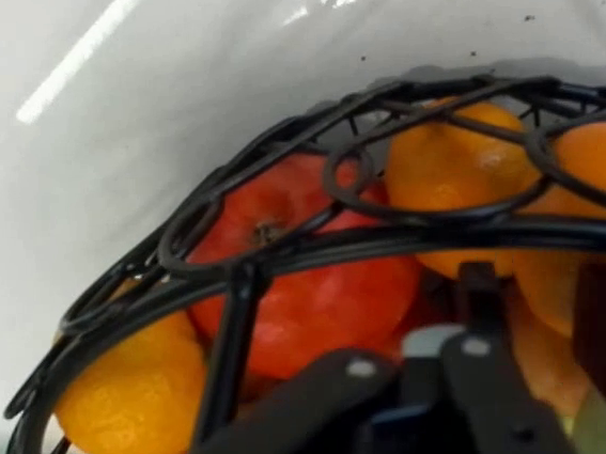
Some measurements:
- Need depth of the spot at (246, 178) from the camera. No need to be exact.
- roughly 21 centimetres
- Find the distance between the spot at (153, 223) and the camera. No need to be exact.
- roughly 31 centimetres
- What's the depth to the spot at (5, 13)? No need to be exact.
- roughly 26 centimetres
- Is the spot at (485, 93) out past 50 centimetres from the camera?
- no
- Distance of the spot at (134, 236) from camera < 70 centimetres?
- yes
